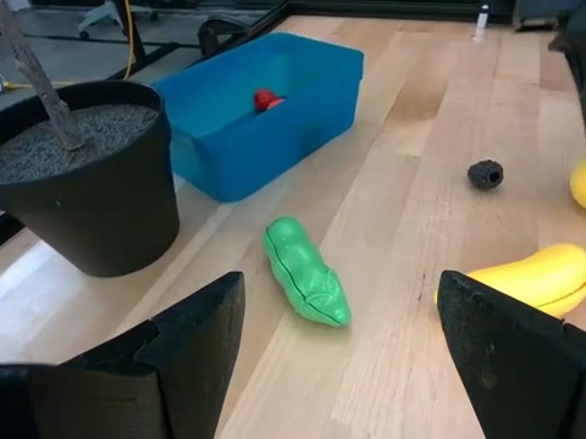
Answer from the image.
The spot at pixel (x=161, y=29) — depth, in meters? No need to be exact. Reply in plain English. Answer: The spot at pixel (x=161, y=29) has a depth from the camera of 3.36 m.
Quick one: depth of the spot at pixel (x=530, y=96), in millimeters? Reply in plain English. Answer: Measured from the camera, the spot at pixel (x=530, y=96) is 403 mm away.
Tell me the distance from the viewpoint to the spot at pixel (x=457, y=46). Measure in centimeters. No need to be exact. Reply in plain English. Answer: The spot at pixel (x=457, y=46) is at a depth of 52 cm.
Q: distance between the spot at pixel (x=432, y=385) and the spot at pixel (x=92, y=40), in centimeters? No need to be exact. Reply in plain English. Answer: The vector from the spot at pixel (x=432, y=385) to the spot at pixel (x=92, y=40) has a length of 399 cm.
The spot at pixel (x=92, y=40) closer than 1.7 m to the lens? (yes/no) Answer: no
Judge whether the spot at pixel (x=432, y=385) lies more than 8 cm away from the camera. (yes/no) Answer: yes
